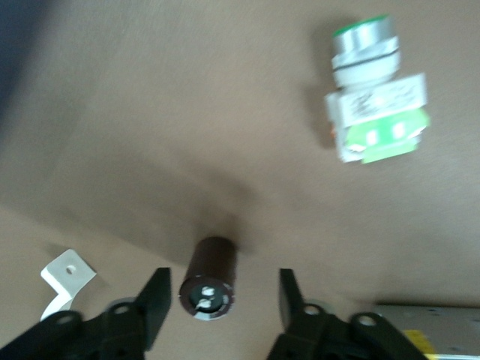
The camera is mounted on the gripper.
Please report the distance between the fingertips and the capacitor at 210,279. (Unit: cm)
1.8cm.
